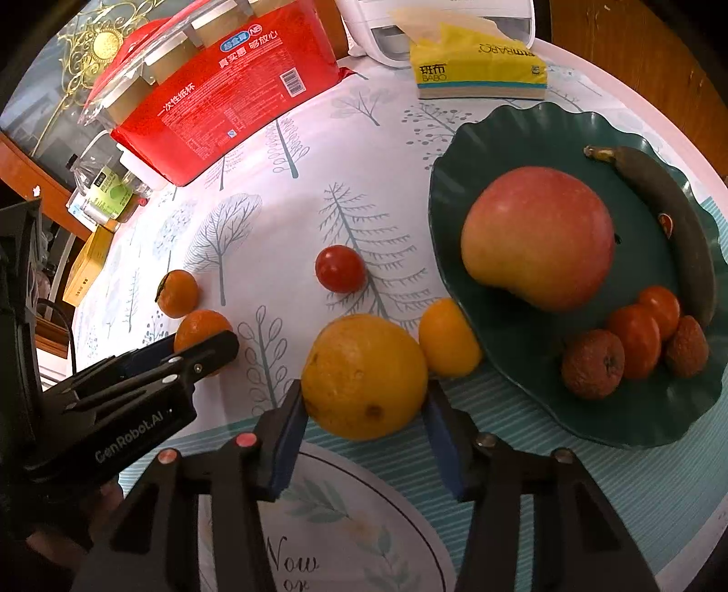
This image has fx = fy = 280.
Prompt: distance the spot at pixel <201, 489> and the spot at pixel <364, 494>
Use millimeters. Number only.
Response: 88

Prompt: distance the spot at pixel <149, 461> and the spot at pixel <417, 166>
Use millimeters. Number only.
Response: 336

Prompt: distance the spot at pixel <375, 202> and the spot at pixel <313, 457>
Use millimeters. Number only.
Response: 165

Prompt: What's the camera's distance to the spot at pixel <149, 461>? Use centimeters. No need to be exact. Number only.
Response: 17

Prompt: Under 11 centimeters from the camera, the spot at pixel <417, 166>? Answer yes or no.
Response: No

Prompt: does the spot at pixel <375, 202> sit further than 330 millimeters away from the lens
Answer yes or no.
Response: No

